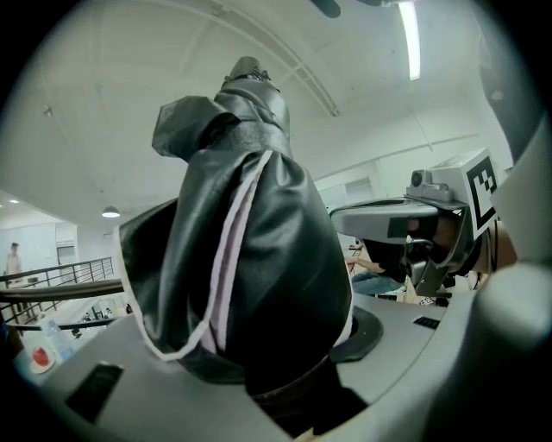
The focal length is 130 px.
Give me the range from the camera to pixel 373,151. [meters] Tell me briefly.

Pixel 373,151 lies at roughly 2.042 meters from the camera.

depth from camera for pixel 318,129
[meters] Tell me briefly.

The distance from the camera to pixel 318,129 is 2.609 meters.

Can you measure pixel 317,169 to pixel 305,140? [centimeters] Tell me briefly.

The distance separating pixel 317,169 and pixel 305,140 is roughly 82.7 centimeters.

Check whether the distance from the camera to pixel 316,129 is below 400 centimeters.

Yep

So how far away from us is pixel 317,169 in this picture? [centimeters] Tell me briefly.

Pixel 317,169 lies at roughly 283.2 centimeters from the camera.

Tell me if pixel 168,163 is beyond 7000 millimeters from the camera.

Nope

